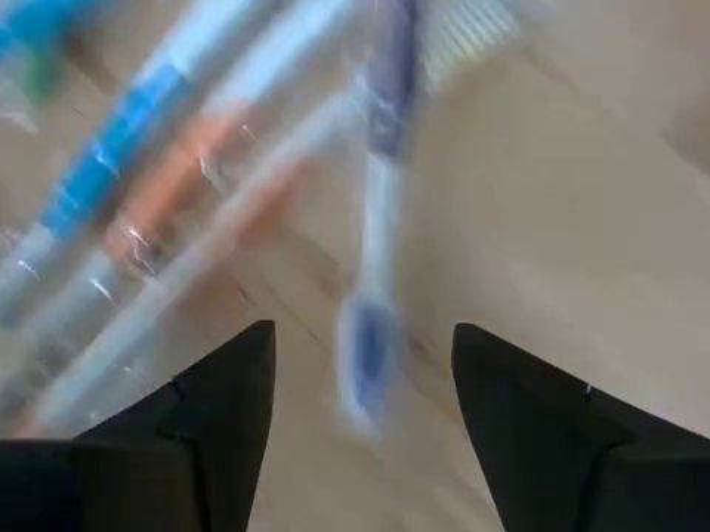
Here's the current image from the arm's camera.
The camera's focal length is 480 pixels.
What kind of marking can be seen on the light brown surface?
Faint darker streaks, like wood grain

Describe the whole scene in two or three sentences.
Two black gripper fingers reach in from the bottom of a blurry close-up of a light brown surface. Between and above them lies a toothbrush with a purple and white handle. On the left are several long items in blue, orange and white, apparently in shiny clear plastic wrapping.

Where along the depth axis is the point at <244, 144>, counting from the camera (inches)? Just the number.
5.7

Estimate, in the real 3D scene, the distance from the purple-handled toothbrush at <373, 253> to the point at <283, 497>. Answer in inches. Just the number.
3.1

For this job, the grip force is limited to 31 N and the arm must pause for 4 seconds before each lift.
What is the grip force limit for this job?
The grip force is limited to 31 N.

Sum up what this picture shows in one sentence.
A gripper with black fingers hovers over a toothbrush on a light brown surface, next to some colourful, shiny-wrapped long items.

